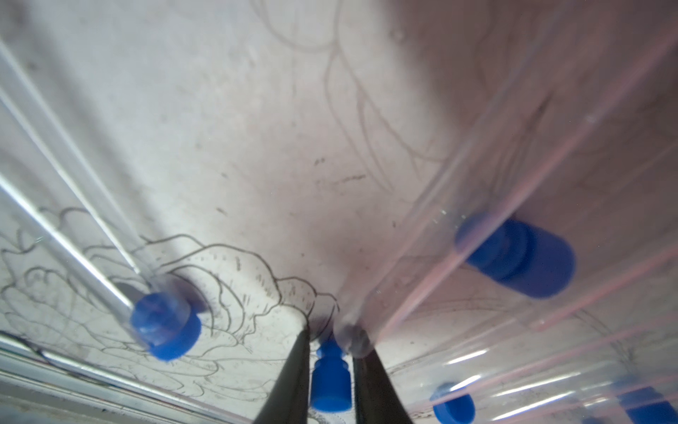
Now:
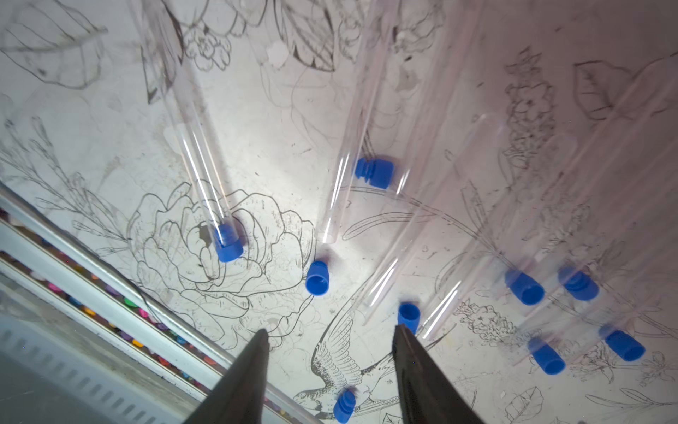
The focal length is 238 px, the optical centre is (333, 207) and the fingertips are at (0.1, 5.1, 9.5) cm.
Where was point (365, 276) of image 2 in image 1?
[405, 359]
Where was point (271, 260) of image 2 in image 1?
[253, 332]
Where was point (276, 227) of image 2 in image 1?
[264, 297]
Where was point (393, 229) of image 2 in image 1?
[480, 318]
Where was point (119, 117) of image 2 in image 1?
out of view
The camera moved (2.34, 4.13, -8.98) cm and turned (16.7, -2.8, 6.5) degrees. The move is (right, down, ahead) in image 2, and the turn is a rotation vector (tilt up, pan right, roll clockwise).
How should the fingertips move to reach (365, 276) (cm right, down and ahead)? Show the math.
Match in image 1: (405, 359)
Lens distortion: small
With the camera's turn undone = (405, 359) rotated by (-16.7, 2.8, -6.5) degrees = (468, 474)
Shift in y = 474 - 276 = 198 px
Pixels from centre = 474 - 207 = 267 px
Depth = (focal length * move down - pixels from centre * move ahead) / shift = (238 * 4.13 - 267 * (-8.98)) / 198 = (982.94 - (-2397.66)) / 198 = 3380.6 / 198 = 17.1 cm
Right of the camera ≈ 2.3 cm
Down from the camera ≈ 4.6 cm
Offset = (right, down, depth) - fingertips = (2.3, 4.6, 17.1) - (0.1, 5.1, 9.5) = (2.2, -0.5, 7.6) cm
Would closing now pinch that exact spot? no
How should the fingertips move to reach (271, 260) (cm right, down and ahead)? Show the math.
Match in image 1: (253, 332)
Lens distortion: small
With the camera's turn undone = (253, 332) rotated by (-16.7, 2.8, -6.5) degrees = (270, 447)
Shift in y = 447 - 260 = 187 px
Pixels from centre = 447 - 207 = 240 px
Depth = (focal length * move down - pixels from centre * move ahead) / shift = (238 * 4.13 - 240 * (-8.98)) / 187 = (982.94 - (-2155.2)) / 187 = 3138.14 / 187 = 16.8 cm
Right of the camera ≈ -4.4 cm
Down from the camera ≈ 3.5 cm
Offset = (right, down, depth) - fingertips = (-4.4, 3.5, 16.8) - (0.1, 5.1, 9.5) = (-4.5, -1.6, 7.3) cm
Would closing now pinch that exact spot? no
